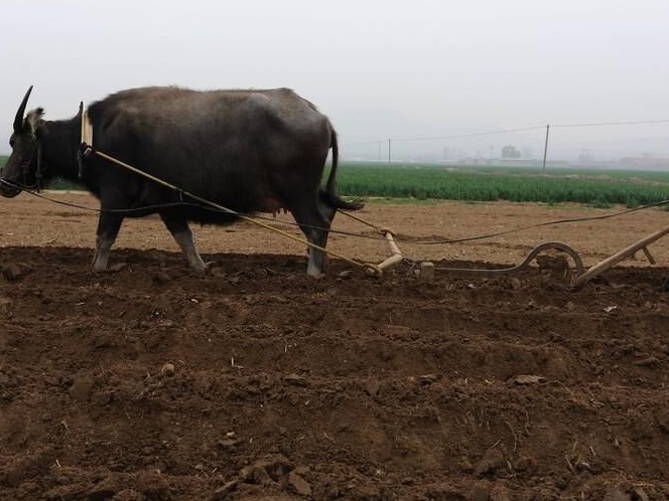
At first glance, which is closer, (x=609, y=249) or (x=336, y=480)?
(x=336, y=480)

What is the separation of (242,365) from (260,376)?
0.54 meters

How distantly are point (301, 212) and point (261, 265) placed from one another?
129 centimetres

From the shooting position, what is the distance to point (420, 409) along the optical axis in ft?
14.7

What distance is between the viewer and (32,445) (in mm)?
4058

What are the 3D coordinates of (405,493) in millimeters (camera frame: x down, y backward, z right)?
(1226, -3704, 355)

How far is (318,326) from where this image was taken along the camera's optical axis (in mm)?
6198

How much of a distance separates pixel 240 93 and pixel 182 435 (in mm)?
4953

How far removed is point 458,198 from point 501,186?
4.56m

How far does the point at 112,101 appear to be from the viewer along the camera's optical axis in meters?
8.40

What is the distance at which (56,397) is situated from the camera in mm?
4419

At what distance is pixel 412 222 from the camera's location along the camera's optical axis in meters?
17.2

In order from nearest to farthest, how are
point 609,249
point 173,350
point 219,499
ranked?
point 219,499, point 173,350, point 609,249

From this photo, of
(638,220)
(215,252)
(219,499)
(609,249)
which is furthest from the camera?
(638,220)

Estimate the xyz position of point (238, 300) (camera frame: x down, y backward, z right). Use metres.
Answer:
(0.45, -6.64, -0.88)

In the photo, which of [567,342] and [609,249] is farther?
[609,249]

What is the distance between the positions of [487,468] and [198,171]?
5072 millimetres

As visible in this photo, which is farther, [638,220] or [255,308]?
[638,220]

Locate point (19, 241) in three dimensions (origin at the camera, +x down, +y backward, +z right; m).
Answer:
(-0.14, -12.00, -5.24)

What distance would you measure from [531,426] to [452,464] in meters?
0.59

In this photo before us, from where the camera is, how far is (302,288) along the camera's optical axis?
24.8 feet

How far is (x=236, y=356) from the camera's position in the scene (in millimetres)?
5379

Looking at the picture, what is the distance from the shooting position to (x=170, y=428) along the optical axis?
168 inches
